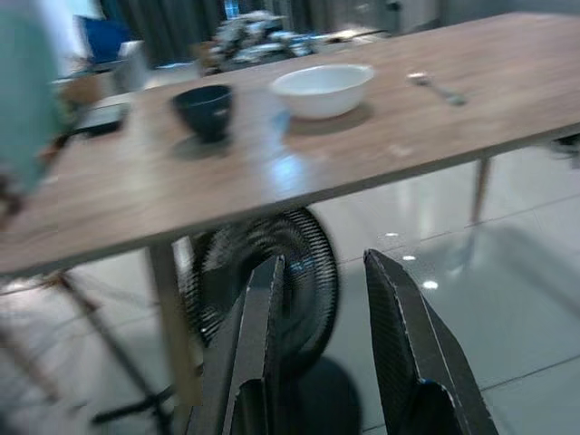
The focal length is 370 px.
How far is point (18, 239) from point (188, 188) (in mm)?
185

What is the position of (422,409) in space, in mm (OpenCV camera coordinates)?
(24, 36, 68)

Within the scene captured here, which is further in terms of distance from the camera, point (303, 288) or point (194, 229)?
point (303, 288)

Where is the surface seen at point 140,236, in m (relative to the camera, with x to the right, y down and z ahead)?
(-0.150, 0.022, 0.362)

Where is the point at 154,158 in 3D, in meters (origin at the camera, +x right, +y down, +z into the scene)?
(-0.194, -0.078, 0.511)

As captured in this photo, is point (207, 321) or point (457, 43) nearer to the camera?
point (207, 321)

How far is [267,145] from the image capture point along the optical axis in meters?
0.485

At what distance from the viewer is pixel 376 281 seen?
0.091 meters

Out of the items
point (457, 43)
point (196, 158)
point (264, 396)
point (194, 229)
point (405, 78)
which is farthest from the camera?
point (457, 43)

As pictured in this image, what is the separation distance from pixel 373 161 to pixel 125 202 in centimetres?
28.6

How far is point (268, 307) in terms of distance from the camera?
0.262ft

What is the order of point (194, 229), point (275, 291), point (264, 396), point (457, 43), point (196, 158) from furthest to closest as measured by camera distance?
point (457, 43)
point (196, 158)
point (194, 229)
point (275, 291)
point (264, 396)

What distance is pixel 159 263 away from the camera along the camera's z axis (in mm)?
470

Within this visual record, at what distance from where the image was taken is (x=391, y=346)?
0.250ft

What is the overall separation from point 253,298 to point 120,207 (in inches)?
15.01

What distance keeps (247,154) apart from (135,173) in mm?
150

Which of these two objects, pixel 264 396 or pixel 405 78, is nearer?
pixel 264 396

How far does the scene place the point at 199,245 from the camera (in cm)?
55.5

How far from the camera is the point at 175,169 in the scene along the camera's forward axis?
469 mm

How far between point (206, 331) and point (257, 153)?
28.2 centimetres

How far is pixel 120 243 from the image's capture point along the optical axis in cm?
35.9

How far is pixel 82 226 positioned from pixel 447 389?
1.367 ft

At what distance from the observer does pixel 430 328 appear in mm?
73
